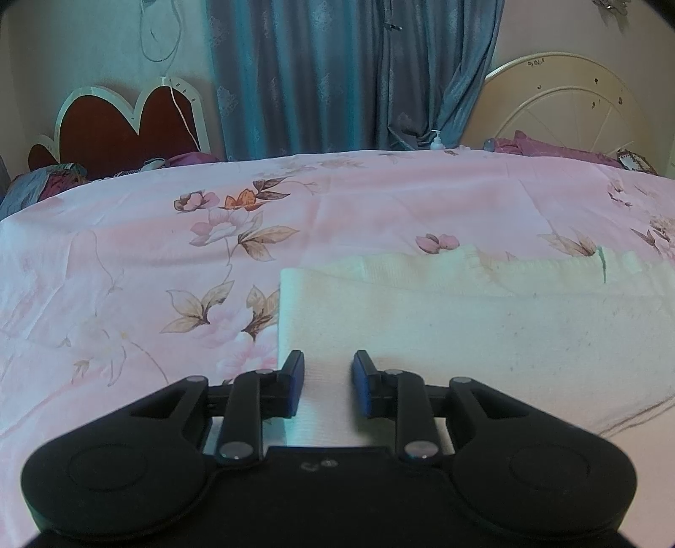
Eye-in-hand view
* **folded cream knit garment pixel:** (485, 329)
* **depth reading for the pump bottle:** 1260 millimeters
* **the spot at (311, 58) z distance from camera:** 1135 millimeters
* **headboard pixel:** (122, 122)
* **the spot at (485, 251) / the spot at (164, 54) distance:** 1692 millimeters
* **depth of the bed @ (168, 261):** 253 millimeters
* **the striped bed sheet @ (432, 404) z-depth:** striped bed sheet not visible
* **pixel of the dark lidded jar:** not visible
